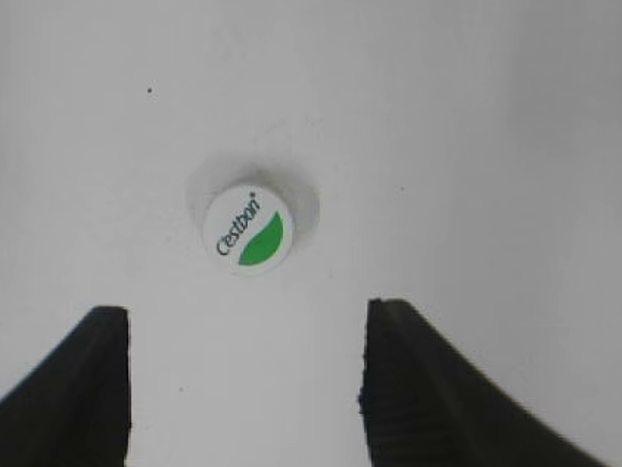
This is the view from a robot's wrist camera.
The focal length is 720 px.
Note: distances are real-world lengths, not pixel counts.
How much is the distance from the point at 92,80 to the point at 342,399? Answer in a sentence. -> They're about 13.6 cm apart.
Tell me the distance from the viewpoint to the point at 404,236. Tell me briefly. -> Roughly 24.1 cm.
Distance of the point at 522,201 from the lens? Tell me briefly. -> Roughly 23.9 cm from the viewpoint.
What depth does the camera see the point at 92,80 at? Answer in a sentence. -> That's 23.2 cm.
